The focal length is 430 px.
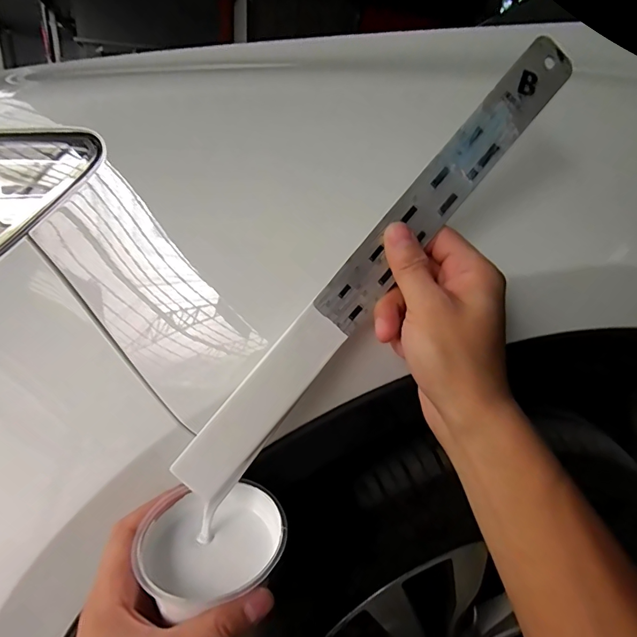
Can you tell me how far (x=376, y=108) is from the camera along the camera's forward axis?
406 millimetres

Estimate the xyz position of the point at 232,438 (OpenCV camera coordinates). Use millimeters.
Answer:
(-52, 72, 256)

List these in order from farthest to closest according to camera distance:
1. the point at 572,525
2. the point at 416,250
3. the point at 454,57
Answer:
1. the point at 454,57
2. the point at 416,250
3. the point at 572,525

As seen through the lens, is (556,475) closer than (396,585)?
Yes

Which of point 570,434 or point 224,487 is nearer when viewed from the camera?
point 224,487

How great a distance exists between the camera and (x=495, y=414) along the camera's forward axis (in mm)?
208

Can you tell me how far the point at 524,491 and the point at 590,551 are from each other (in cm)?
3.4

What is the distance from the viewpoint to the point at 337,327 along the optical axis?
0.848ft

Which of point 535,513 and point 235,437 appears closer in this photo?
point 535,513

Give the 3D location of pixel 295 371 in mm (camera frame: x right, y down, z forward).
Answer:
(-14, 32, 258)

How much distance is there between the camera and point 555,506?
19.4cm

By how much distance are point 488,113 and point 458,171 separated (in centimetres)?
3.8

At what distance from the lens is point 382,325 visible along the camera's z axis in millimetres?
249

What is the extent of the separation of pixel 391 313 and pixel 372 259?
35 mm

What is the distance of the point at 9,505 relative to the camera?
15.78 inches

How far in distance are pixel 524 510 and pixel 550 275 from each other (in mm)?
178

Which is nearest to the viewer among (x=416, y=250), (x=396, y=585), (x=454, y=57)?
(x=416, y=250)

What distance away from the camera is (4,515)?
1.305 ft

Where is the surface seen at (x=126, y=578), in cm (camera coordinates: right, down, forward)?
(-10.9, 14.8, 24.1)

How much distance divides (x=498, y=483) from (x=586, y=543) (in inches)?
1.62

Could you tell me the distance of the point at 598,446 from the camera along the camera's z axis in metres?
0.49

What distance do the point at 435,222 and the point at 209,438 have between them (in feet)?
0.62

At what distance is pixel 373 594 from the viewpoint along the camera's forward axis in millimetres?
437
